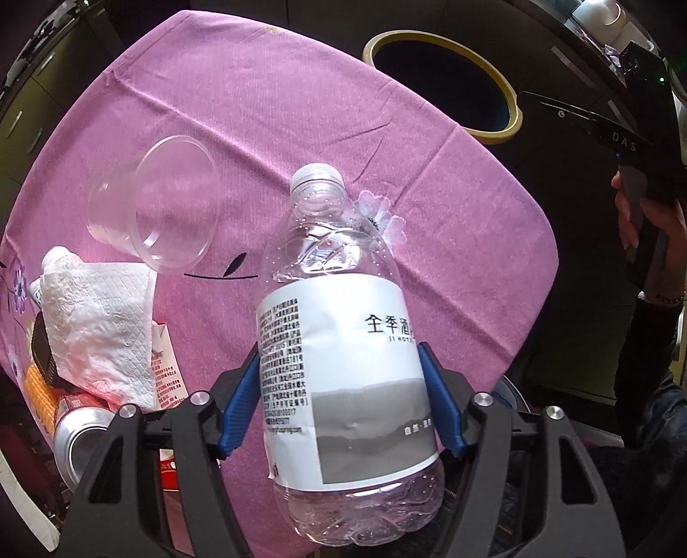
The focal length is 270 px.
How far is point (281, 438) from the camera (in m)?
0.071
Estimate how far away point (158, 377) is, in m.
0.140
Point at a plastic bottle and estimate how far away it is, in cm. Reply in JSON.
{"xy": [356, 471], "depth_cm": 6.1}
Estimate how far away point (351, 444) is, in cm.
6.4
